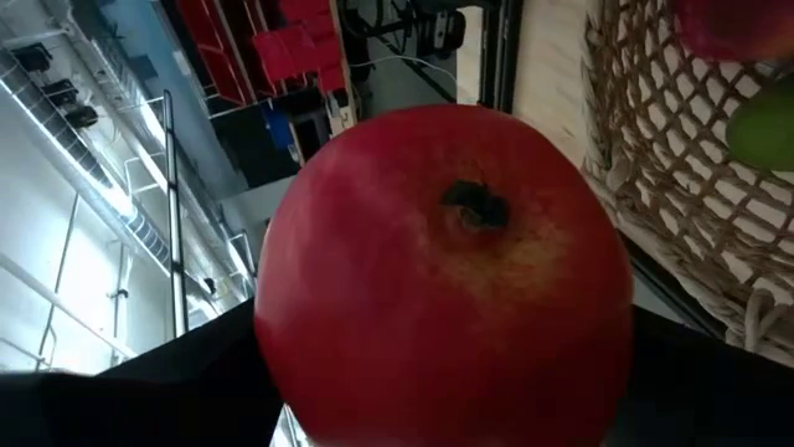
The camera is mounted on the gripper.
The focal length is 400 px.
Of the fruit at [444, 298] and the produce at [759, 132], the object with the larger distance to the gripper's fingertips is the produce.
In the image, the sideways direction away from the basket at [704, 210] for the gripper is left.
Considering only the image's vertical axis, the way the produce lies from the basket at [704, 210] is up.
the basket at [704, 210] is the destination; in depth from the camera, the fruit at [444, 298] goes farther
